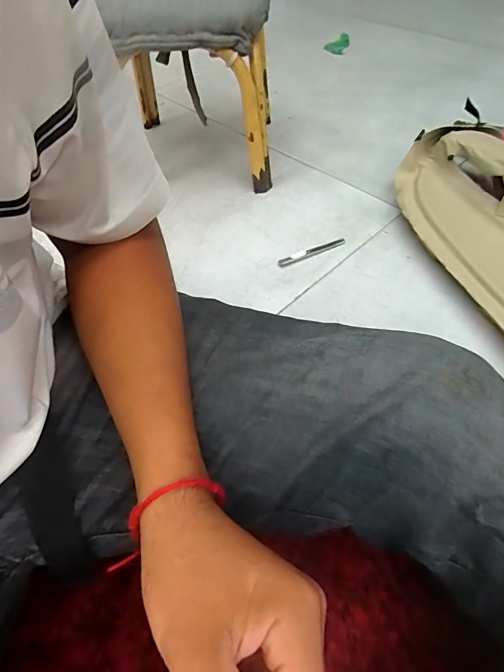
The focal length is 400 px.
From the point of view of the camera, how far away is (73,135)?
0.671ft

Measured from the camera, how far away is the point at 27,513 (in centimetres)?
29.7

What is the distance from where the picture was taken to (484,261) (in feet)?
1.837

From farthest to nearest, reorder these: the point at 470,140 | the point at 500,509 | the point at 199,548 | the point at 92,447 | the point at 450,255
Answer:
the point at 470,140 → the point at 450,255 → the point at 92,447 → the point at 500,509 → the point at 199,548

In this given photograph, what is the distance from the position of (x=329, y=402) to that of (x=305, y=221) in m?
0.502

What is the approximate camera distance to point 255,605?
0.614 ft

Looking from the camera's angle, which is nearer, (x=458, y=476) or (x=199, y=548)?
(x=199, y=548)

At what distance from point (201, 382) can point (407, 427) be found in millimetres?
147

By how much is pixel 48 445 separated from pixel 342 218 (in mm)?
588

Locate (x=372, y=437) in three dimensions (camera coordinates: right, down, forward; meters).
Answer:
(0.078, 0.065, 0.262)

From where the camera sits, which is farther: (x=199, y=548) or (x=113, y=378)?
(x=113, y=378)

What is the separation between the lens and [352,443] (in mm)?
266

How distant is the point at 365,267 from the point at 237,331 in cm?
38.0

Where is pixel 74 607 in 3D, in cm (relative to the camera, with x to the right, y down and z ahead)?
(-16.4, 24.9, 37.6)

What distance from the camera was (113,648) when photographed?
1.195 feet

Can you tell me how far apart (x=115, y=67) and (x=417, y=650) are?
487mm

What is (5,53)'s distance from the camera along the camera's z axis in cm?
16.1

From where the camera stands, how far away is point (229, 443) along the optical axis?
290mm

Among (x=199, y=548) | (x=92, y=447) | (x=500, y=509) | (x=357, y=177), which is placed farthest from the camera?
(x=357, y=177)

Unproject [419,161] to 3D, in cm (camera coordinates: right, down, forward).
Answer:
(29.3, -30.7, 69.4)

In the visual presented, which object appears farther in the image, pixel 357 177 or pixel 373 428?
pixel 357 177

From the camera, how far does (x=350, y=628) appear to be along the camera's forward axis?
1.169 feet

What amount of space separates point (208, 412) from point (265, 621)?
0.142m
